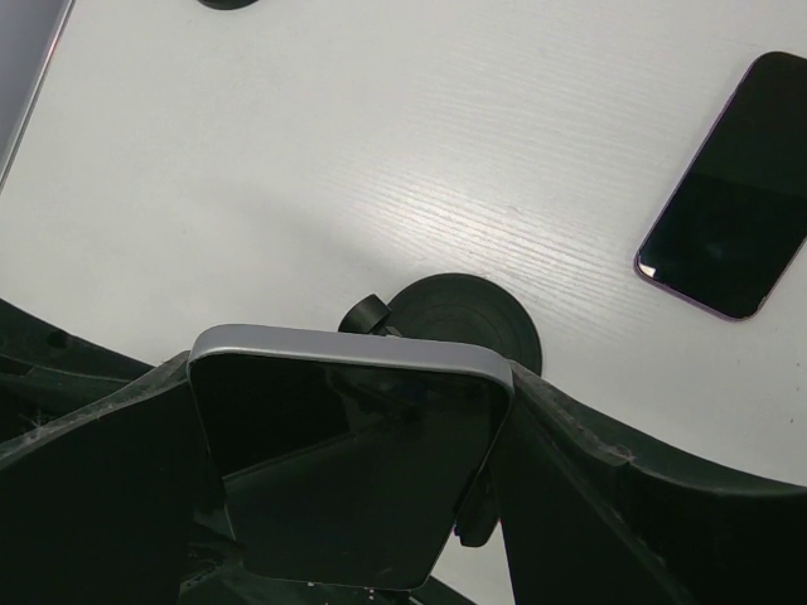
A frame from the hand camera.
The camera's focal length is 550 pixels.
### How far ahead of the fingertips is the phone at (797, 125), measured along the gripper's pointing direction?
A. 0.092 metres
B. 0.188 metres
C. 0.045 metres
B

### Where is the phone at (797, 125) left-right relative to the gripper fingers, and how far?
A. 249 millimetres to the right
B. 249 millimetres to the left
A

